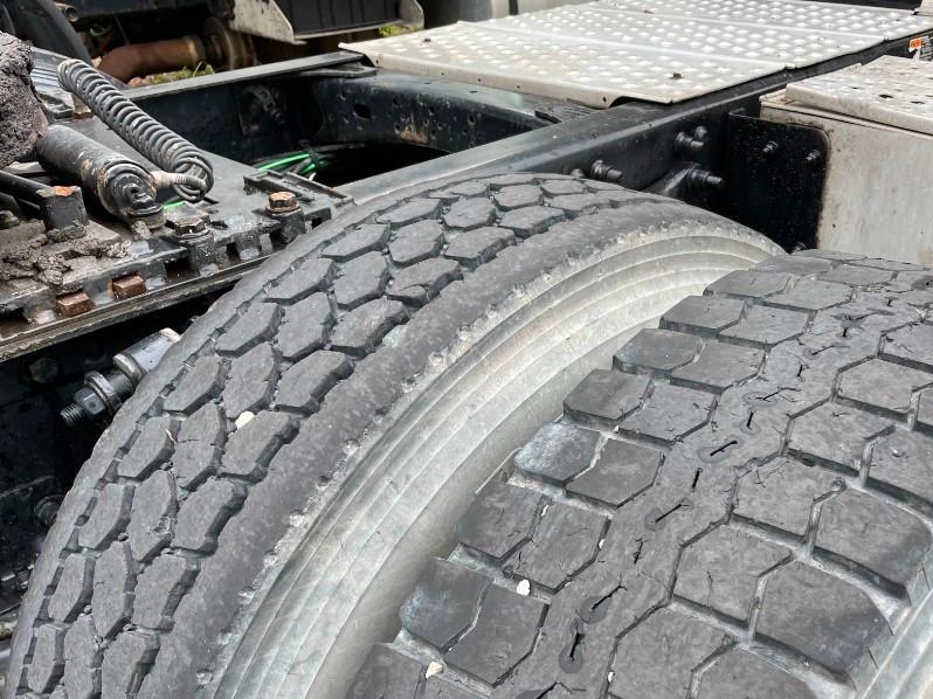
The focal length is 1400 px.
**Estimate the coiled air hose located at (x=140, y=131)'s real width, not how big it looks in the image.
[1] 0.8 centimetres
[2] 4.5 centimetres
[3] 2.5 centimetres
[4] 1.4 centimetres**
[2]

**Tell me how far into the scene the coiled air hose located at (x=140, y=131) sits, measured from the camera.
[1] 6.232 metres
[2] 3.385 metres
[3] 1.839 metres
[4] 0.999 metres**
[3]

